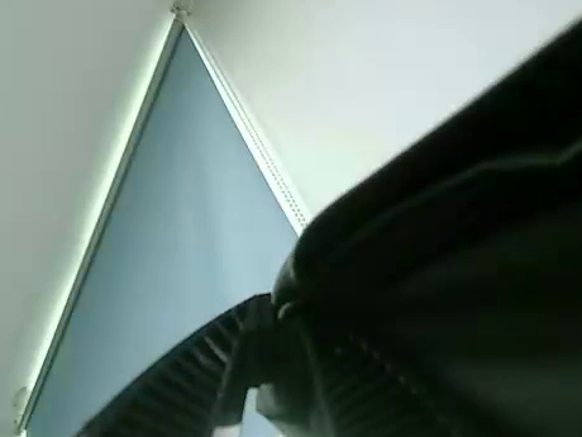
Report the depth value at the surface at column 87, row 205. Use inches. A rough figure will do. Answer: 61
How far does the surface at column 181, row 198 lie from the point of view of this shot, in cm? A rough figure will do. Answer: 128
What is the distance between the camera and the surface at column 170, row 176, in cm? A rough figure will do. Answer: 133
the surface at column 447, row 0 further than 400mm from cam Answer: Yes
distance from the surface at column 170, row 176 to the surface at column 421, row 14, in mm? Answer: 749
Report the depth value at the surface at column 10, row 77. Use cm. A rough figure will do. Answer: 120
